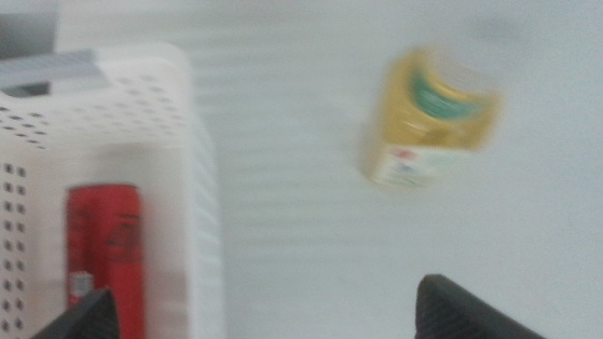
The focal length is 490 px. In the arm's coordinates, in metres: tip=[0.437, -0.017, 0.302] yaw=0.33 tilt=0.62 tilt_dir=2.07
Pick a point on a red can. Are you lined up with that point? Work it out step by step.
Red can: pixel (103, 206)
Where the gripper would land if it went straight down: (313, 305)
Gap right in the picture ≈ -0.143 m
Gap up in the picture ≈ 0.076 m
Picture right, in the arm's axes = (cos(yaw), sin(yaw)) = (cos(0.33), sin(0.33)) = (0.946, 0.324)
Picture up, in the arm's axes = (-sin(yaw), cos(yaw)) = (-0.324, 0.946)
Move = gap right * picture right + gap up * picture up = -0.143 * (0.946, 0.324) + 0.076 * (-0.324, 0.946) = (-0.160, 0.026) m
Goal = tip + move = (0.437, -0.017) + (-0.160, 0.026) = (0.277, 0.009) m
Length of the move = sqrt((-0.160)^2 + 0.026^2) = 0.162 m
Lined up (within 0.02 m)? 0.162 >= 0.02, so no
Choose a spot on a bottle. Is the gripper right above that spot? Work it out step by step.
Bottle: pixel (441, 98)
Where the gripper would land if it went straight down: (313, 305)
Gap right in the picture ≈ 0.070 m
Gap up in the picture ≈ 0.090 m
Picture right, in the arm's axes = (cos(yaw), sin(yaw)) = (cos(0.33), sin(0.33)) = (0.946, 0.324)
Picture up, in the arm's axes = (-sin(yaw), cos(yaw)) = (-0.324, 0.946)
Move = gap right * picture right + gap up * picture up = 0.070 * (0.946, 0.324) + 0.090 * (-0.324, 0.946) = (0.037, 0.108) m
Goal = tip + move = (0.437, -0.017) + (0.037, 0.108) = (0.474, 0.091) m
Length of the move = sqrt(0.037^2 + 0.108^2) = 0.114 m
Lined up (within 0.02 m)? 0.114 >= 0.02, so no
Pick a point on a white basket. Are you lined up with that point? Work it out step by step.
White basket: pixel (7, 149)
Where the gripper would land if it went straight down: (313, 305)
Gap right in the picture ≈ -0.222 m
Gap up in the picture ≈ 0.127 m
Picture right, in the arm's axes = (cos(yaw), sin(yaw)) = (cos(0.33), sin(0.33)) = (0.946, 0.324)
Picture up, in the arm's axes = (-sin(yaw), cos(yaw)) = (-0.324, 0.946)
Move = gap right * picture right + gap up * picture up = -0.222 * (0.946, 0.324) + 0.127 * (-0.324, 0.946) = (-0.251, 0.048) m
Goal = tip + move = (0.437, -0.017) + (-0.251, 0.048) = (0.186, 0.031) m
Length of the move = sqrt((-0.251)^2 + 0.048^2) = 0.256 m
Lined up (within 0.02 m)? 0.256 >= 0.02, so no
